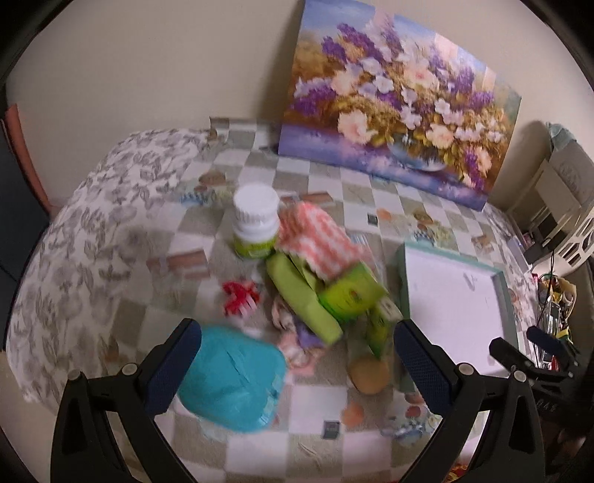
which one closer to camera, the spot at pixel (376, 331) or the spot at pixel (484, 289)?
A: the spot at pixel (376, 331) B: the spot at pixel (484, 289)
A
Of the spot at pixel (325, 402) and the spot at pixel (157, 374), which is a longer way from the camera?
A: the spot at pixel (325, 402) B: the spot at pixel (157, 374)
A
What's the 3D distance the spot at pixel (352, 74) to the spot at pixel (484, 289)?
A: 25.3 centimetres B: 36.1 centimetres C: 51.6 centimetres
C
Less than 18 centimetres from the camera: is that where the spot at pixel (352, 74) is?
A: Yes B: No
B
